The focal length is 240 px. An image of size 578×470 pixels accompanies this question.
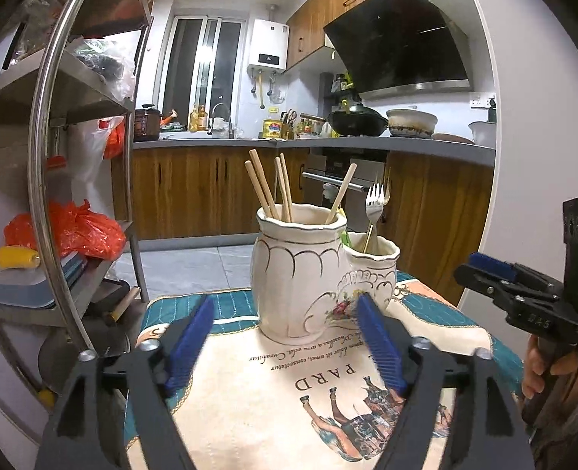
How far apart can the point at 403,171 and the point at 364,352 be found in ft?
1.982

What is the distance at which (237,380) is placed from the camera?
17.5 centimetres

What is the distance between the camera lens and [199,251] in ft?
5.213

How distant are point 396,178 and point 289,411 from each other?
28.07 inches

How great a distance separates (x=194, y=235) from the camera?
62.50 inches

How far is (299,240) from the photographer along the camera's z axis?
18.9 centimetres

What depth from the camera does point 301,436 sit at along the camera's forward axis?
127mm

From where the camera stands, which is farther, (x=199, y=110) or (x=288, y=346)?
(x=199, y=110)

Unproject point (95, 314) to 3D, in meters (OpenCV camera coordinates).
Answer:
(-0.616, 0.251, 0.526)

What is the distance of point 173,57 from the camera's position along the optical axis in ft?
5.083

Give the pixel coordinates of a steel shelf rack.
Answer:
(39, 171)

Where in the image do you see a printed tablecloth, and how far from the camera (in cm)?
(271, 400), 15.9 cm

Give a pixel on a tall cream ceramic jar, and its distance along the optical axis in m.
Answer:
(293,277), 0.193 m

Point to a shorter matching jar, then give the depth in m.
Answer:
(373, 271), 0.230 m

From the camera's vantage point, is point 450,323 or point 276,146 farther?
point 276,146

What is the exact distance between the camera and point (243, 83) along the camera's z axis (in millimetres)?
1809

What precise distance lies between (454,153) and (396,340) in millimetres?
581

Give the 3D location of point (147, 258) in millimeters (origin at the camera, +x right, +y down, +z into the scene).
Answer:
(-975, 161, 1398)

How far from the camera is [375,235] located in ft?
0.941

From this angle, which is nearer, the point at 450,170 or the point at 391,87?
the point at 450,170

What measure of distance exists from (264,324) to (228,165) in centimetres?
146.2
